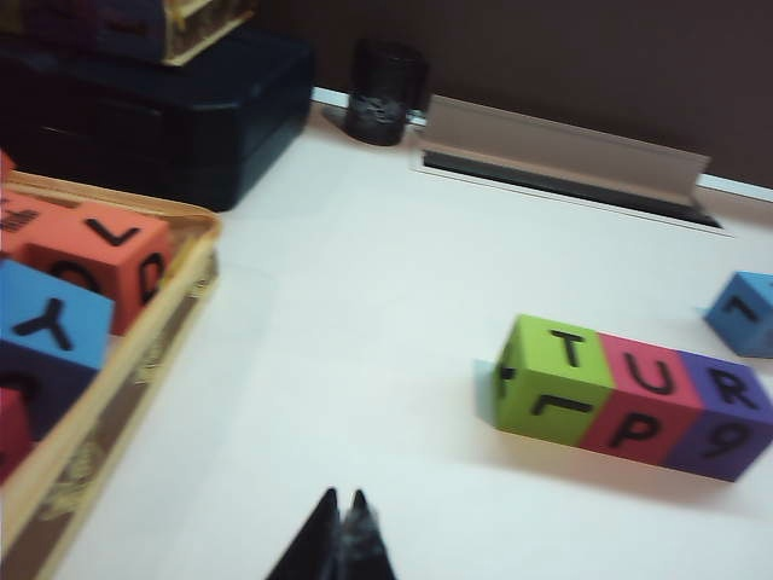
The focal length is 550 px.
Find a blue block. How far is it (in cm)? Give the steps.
Pixel: (739, 317)
Edge pixels: (739, 272), (739, 354)
Size in the image = 354 - 272 = 82 px
True size ≈ 6.7 cm
Distance from the camera = focal length * true size / size in the image = 550 * 6.7 / 82 = 44.9 cm
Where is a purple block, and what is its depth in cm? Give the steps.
Pixel: (731, 431)
Edge pixels: (713, 478), (731, 363)
Size in the image = sqrt((731 - 713)^2 + (478 - 363)^2) = 116 px
True size ≈ 6.9 cm
Distance from the camera = focal length * true size / size in the image = 550 * 6.9 / 116 = 32.7 cm
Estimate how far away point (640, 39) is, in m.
0.646
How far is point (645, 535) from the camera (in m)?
0.285
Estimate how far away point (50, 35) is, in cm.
40.6
